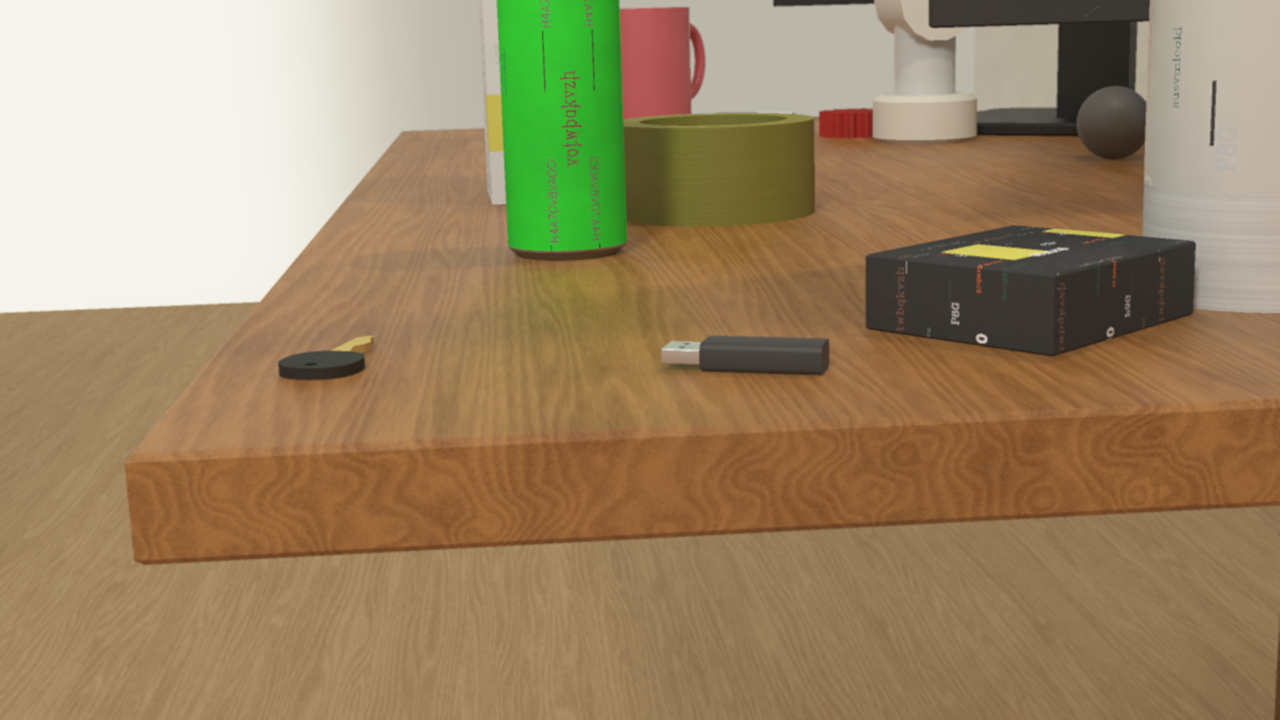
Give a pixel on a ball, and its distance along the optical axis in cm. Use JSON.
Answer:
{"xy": [1113, 122], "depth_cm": 105.5}

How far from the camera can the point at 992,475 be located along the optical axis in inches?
17.51

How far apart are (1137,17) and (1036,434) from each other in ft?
0.998

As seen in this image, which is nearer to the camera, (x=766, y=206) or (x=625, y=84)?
(x=766, y=206)

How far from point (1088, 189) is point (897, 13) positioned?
33.6cm

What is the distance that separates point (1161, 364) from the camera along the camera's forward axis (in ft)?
1.617

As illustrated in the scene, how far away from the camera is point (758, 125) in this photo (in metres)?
0.816

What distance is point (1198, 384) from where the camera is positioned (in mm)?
467

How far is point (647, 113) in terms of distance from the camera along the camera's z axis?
56.38 inches

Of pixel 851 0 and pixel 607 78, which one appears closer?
pixel 607 78

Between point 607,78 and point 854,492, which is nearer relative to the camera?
point 854,492

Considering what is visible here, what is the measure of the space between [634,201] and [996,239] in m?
0.295

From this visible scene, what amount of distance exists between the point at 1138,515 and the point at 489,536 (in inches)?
107.14

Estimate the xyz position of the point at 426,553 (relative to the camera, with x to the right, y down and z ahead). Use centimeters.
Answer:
(-36.9, 33.4, 289.5)

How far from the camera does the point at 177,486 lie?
428 mm

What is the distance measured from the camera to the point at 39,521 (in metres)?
3.147

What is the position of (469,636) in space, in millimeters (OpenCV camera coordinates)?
(-255, 414, 2508)

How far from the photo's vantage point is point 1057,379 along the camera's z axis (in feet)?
1.568
